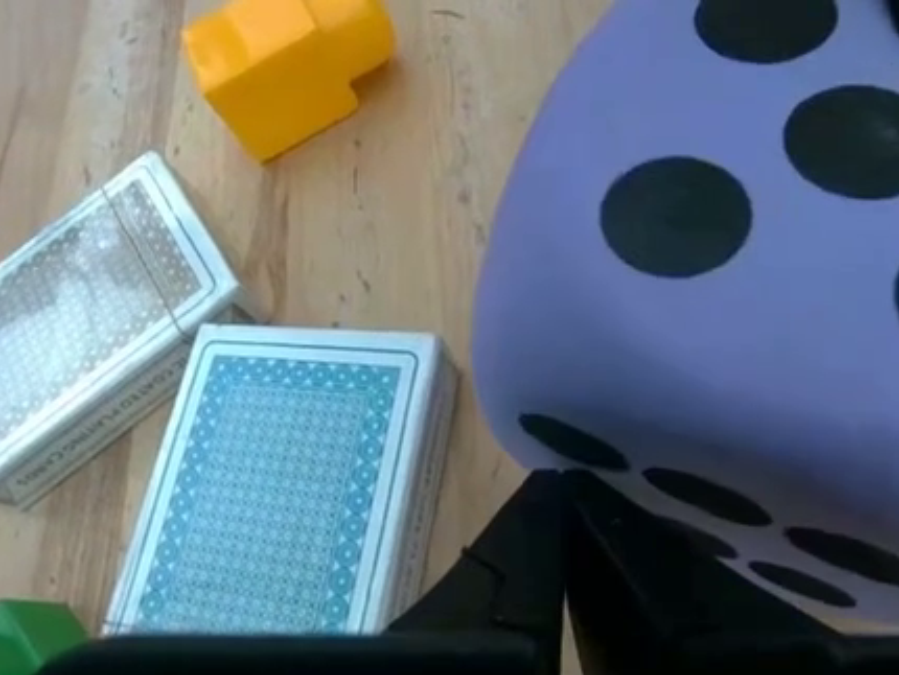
Query: Someone wants to drag the purple die to the white card pack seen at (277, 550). Do they drag it right or left in the picture?
Result: Left
Query: From the white card pack, which vertical direction in the image leads to the purple die? Say up or down.
Result: Up
Query: If the gripper picked up the white card pack, would it bring it closer to the camera or farther from the camera to place it at the purple die?
Result: Closer
